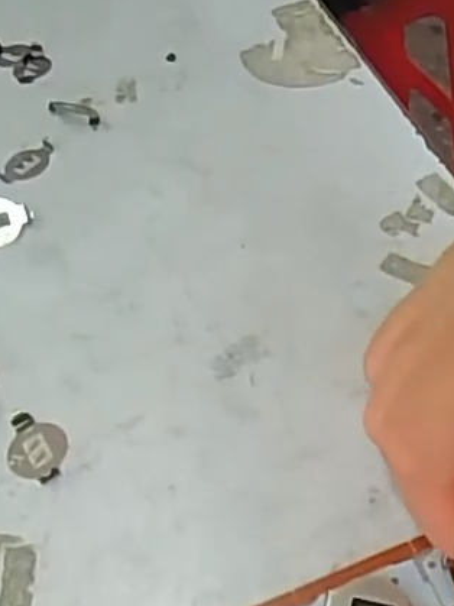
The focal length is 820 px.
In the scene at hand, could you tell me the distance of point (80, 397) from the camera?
0.242 meters

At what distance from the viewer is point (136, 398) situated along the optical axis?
0.239 m

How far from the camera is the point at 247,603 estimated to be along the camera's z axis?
0.643ft

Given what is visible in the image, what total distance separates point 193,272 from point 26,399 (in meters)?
0.064

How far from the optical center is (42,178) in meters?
0.303

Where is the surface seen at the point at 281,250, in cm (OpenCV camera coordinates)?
(1.8, -1.7, 26.5)

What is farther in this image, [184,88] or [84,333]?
[184,88]

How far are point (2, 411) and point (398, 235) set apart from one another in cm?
13.3

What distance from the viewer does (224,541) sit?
0.680ft

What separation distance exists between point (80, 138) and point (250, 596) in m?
0.187

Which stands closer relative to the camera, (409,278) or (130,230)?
(409,278)

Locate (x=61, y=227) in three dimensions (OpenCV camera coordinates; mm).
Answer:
(-57, -26, 286)

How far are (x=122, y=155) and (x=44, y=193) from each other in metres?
0.031

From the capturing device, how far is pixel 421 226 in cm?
26.3

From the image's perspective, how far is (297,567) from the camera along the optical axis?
7.87 inches

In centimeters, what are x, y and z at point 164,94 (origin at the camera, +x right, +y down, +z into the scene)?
(-2.5, -8.3, 32.5)

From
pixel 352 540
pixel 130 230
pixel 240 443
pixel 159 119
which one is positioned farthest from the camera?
pixel 159 119

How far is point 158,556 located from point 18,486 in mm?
45

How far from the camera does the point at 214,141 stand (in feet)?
1.000

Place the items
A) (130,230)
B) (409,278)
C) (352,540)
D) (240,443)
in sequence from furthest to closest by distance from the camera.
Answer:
(130,230), (409,278), (240,443), (352,540)

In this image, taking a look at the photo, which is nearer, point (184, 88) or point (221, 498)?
point (221, 498)

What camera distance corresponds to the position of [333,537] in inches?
8.01

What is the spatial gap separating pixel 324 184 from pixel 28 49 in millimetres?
155
